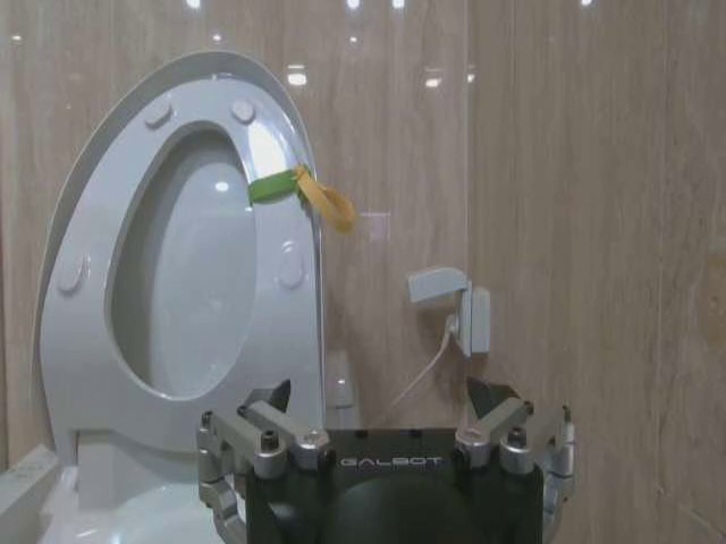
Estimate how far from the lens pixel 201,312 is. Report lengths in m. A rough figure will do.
0.55 m
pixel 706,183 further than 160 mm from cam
yep
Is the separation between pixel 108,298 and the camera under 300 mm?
nope
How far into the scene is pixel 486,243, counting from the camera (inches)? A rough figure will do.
28 in
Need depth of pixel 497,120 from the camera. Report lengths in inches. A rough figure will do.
27 in
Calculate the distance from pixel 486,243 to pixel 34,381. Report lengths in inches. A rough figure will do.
29 in
